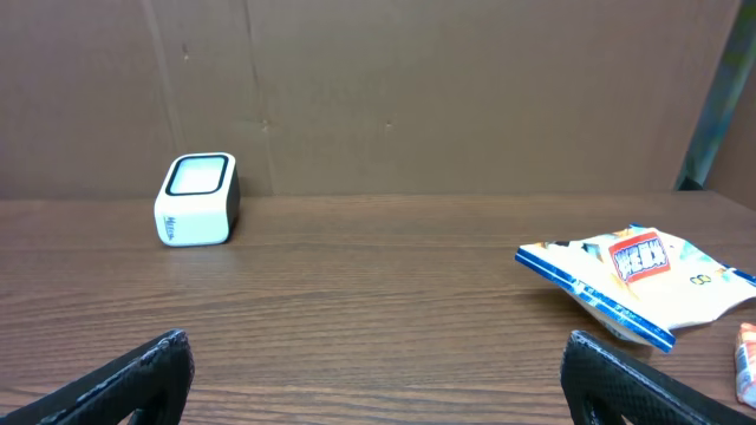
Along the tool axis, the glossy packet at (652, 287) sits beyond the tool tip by 9 in.
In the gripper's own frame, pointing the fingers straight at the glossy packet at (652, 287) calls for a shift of 10 in to the right and 6 in down.
